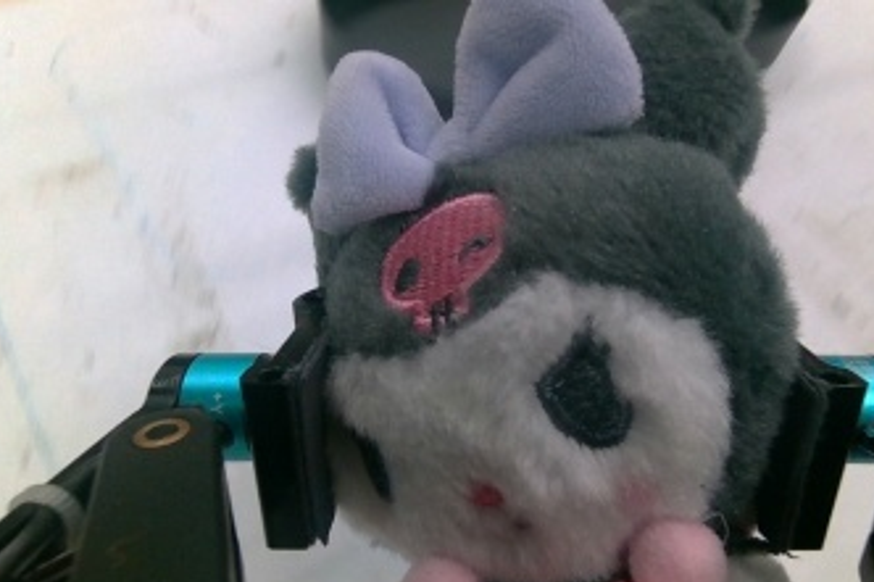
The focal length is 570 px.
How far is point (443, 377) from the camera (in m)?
0.07
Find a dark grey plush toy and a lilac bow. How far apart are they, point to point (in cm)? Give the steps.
Dark grey plush toy: at (562, 319), depth ≈ 7.2 cm
Lilac bow: at (546, 59), depth ≈ 7.5 cm
Offset across the image ≈ 3.4 cm
Depth offset = 7.5 - 7.2 = 0.3 cm
Straight-line distance = sqrt(offset across the image^2 + depth offset^2) = sqrt(3.4^2 + 0.3^2) = 3.4 cm
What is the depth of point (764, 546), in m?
0.08
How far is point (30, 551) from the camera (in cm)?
6.5
